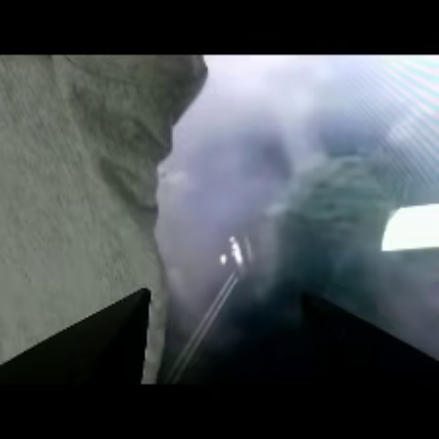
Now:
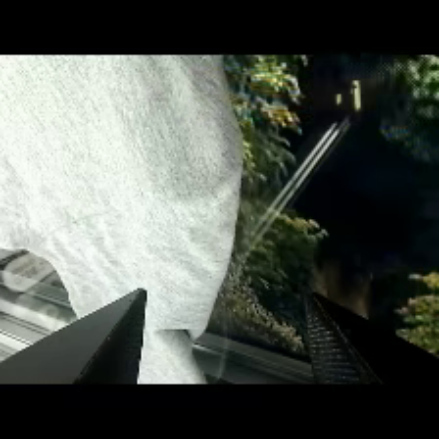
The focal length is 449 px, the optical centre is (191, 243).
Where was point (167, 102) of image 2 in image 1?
[122, 257]
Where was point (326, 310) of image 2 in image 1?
on the gripper
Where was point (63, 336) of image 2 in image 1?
on the gripper
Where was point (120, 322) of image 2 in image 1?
on the gripper
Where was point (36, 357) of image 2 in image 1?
on the gripper
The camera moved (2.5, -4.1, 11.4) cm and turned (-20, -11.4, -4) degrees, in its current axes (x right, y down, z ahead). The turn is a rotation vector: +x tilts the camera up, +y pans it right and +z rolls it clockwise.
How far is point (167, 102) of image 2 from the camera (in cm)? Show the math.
Same point in image 1: (122, 257)
Lens distortion: small
Corrected for the turn = (122, 257) rotated by (20, 11.4, 4) degrees = (216, 94)
Parallax in x = 216 - 167 = 49 px
Pixels from centre = 216 - 191 = 25 px
Depth = (focal length * move right - pixels from centre * move ahead) / parallax = (449 * 2.5 - 25 * 11.4) / 49 = (1122.5 - 285) / 49 = 837.5 / 49 = 17.1 cm
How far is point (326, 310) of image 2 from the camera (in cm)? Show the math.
Same point in image 1: it moves with the camera, so can't triangulate
Depth ~ 14.8 cm
